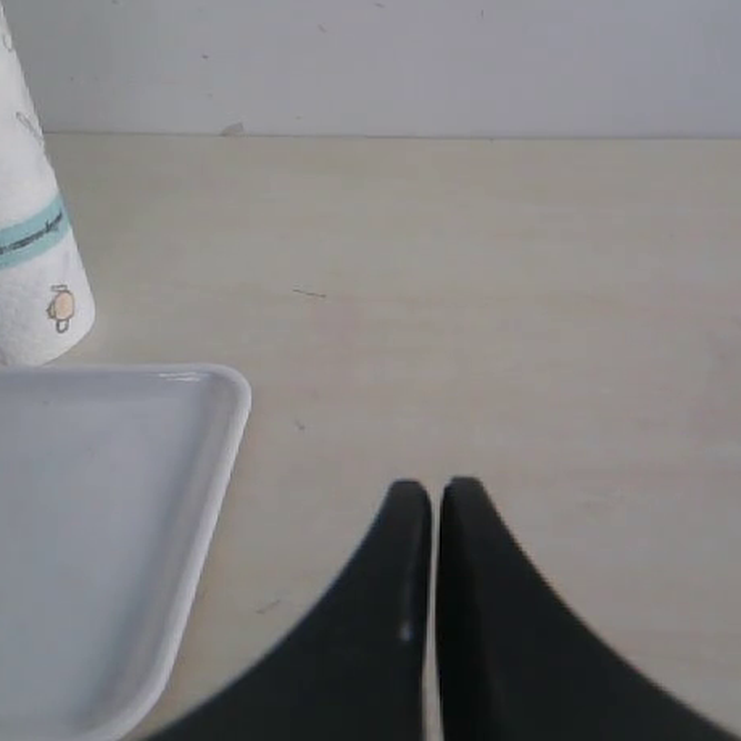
Taking the gripper as zero, is the roll's sideways error toward the camera's left or right?

left

In the camera image, which side of the roll, left or right, is the one farther from the gripper?

left

